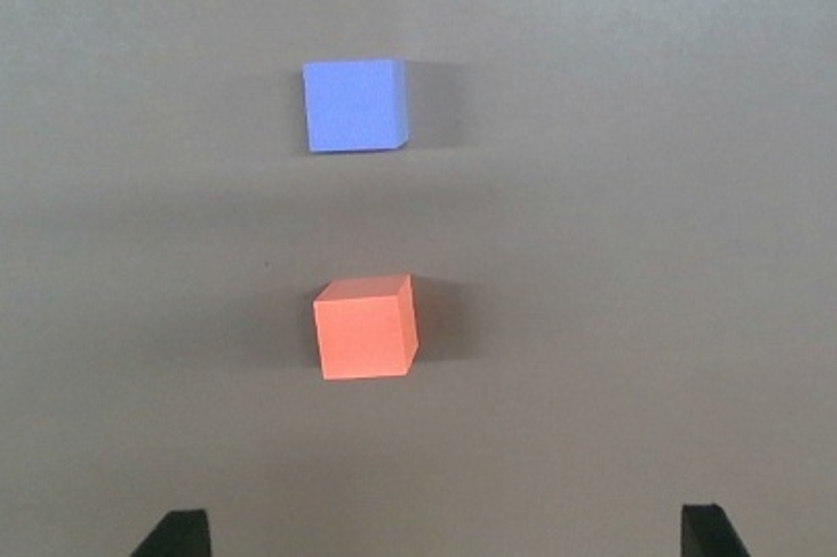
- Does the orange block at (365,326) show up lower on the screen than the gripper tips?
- Nope.
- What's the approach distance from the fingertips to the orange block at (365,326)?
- Roughly 40.4cm.
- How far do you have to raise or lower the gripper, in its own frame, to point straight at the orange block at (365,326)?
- Down 5.6cm.
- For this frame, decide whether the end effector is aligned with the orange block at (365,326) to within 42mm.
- Nope.
